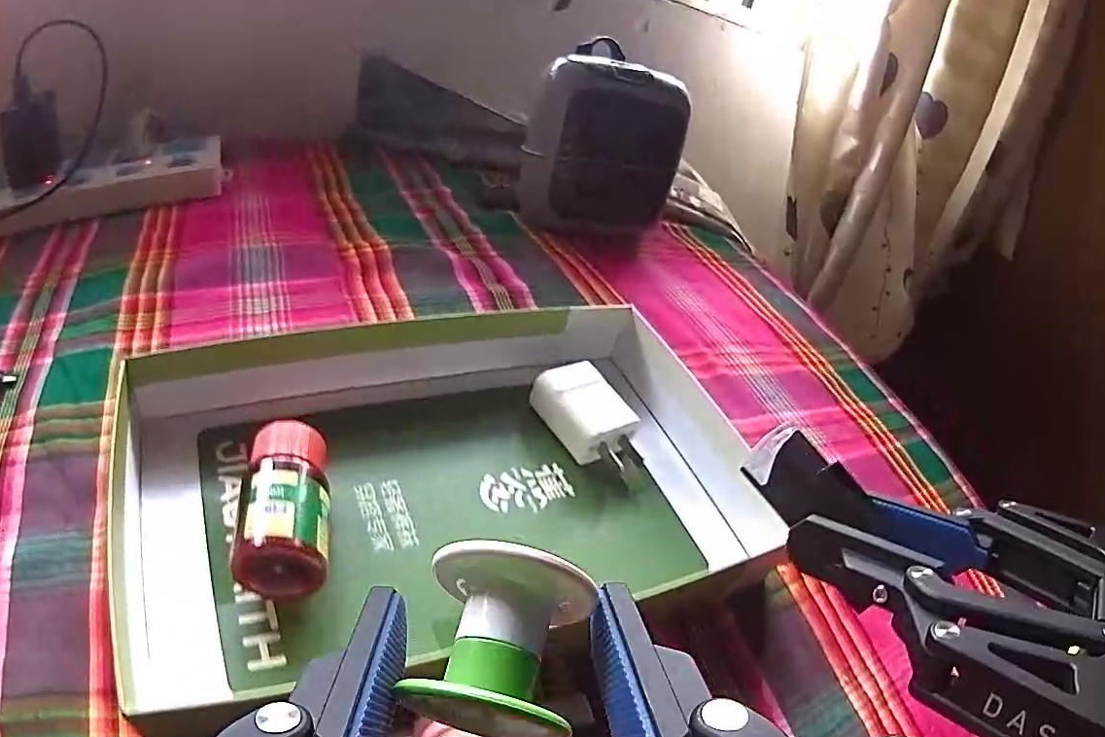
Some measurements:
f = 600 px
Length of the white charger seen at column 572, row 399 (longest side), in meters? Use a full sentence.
Taking its longest dimension, the white charger seen at column 572, row 399 measures about 0.053 m.
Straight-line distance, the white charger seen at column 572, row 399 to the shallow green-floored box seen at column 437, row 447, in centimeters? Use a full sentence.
From the white charger seen at column 572, row 399 to the shallow green-floored box seen at column 437, row 447 it is 6.1 cm.
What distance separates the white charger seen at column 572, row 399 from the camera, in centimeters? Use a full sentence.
The distance between the lens and the white charger seen at column 572, row 399 is 25.6 cm.
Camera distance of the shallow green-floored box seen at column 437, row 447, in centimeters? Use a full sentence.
In camera coordinates, the shallow green-floored box seen at column 437, row 447 has a depth of 24.9 cm.
